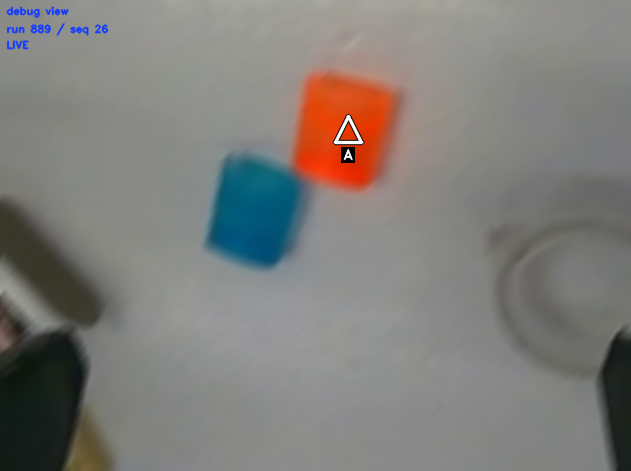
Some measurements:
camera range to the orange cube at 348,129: 28cm
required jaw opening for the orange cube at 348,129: 3cm
